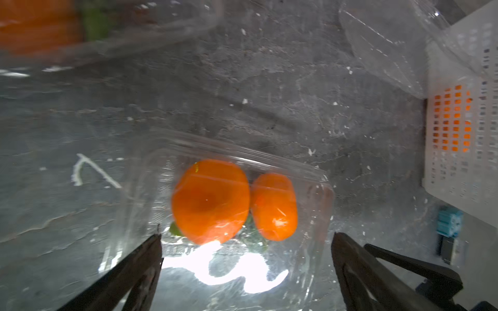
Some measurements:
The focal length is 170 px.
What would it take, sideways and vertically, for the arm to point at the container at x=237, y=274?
Left: 0.013 m and down: 0.132 m.
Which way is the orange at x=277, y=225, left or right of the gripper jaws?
Right.
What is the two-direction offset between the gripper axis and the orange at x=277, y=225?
Right: 0.028 m and down: 0.047 m.
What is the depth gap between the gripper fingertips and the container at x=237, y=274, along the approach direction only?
0.060 m.
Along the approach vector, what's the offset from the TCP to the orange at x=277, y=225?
0.055 m.
